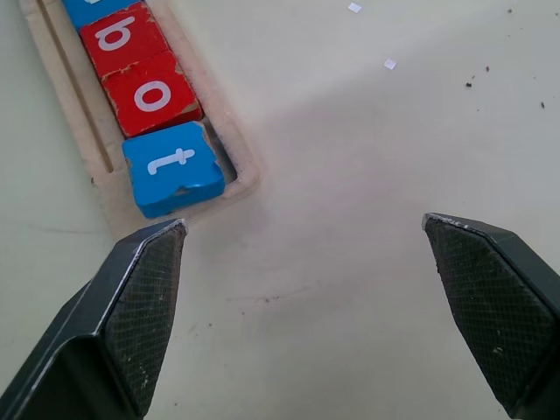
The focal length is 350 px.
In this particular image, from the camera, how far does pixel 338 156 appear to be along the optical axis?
136 millimetres

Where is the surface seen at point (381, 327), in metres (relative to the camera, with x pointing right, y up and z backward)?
(0.033, -0.037, -0.108)

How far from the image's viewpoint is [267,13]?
0.160m

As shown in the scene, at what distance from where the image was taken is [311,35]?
0.155 meters

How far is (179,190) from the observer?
120mm

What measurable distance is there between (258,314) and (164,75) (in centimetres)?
9.9

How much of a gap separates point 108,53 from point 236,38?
5.5 cm

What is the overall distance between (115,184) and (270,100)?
70 mm

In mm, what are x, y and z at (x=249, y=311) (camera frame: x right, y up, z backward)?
(-9, -35, -118)

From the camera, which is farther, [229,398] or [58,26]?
[58,26]

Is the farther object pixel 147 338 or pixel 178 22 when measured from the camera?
pixel 178 22

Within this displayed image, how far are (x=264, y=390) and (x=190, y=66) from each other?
12.7 cm

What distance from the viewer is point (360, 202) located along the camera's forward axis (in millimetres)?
129

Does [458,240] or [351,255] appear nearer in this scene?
[458,240]

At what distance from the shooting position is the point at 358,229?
126 mm

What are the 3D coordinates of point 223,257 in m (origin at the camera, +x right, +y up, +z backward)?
(-0.019, -0.017, -0.124)

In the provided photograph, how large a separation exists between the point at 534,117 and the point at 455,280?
9.3 cm

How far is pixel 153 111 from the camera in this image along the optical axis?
0.435 ft

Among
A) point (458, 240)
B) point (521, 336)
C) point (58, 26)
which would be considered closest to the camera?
point (521, 336)

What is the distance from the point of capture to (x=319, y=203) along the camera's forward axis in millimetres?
130

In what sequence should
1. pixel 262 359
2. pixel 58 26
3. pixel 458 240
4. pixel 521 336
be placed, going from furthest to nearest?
pixel 58 26
pixel 262 359
pixel 458 240
pixel 521 336

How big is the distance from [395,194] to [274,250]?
5.0cm

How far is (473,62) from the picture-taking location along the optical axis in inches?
5.71
